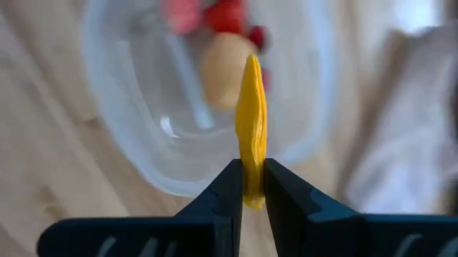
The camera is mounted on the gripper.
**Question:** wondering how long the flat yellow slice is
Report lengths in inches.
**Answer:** 3 in

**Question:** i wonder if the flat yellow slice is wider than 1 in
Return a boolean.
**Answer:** False

